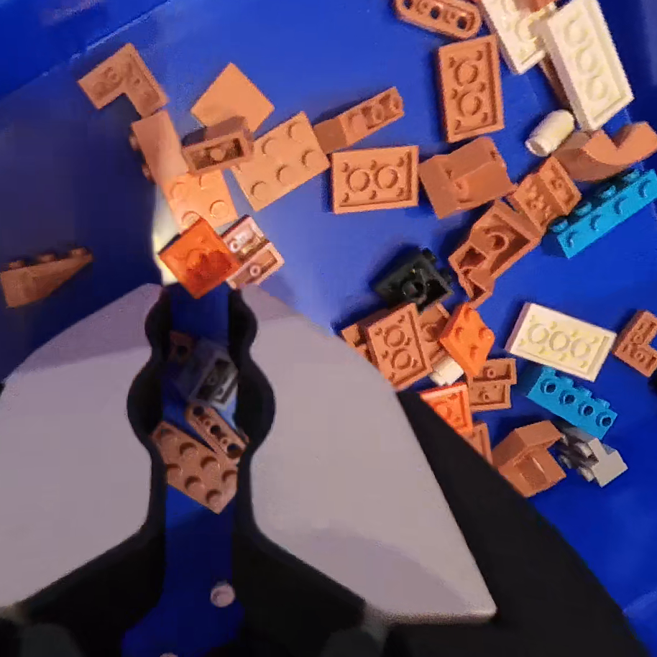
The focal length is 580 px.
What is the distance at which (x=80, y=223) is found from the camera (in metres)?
0.142

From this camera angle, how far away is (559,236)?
0.601ft

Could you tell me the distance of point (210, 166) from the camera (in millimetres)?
142

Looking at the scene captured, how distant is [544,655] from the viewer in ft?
0.220

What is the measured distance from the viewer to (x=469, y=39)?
0.169 m

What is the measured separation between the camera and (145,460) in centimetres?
7.7

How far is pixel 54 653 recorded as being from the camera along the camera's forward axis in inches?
2.10

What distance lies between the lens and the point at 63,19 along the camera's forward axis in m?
0.108
